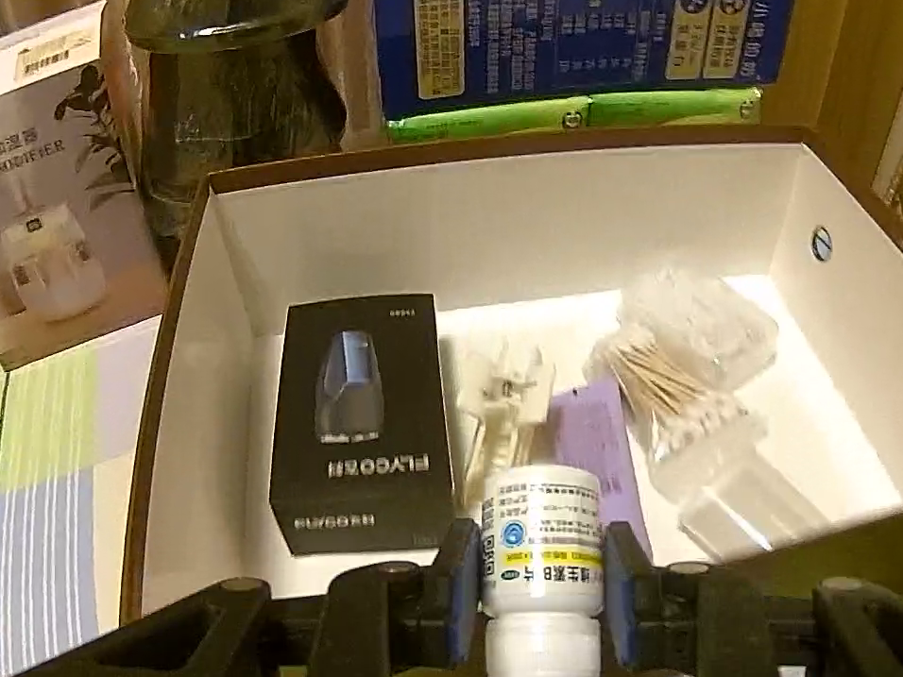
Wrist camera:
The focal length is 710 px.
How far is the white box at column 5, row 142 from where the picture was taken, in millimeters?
282 millimeters, roughly.
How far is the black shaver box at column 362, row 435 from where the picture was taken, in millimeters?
303 millimeters, roughly.
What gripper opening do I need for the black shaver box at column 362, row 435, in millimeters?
roughly 78 millimeters
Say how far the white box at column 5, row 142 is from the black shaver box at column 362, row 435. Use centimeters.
Somewhere around 25.9 centimeters.
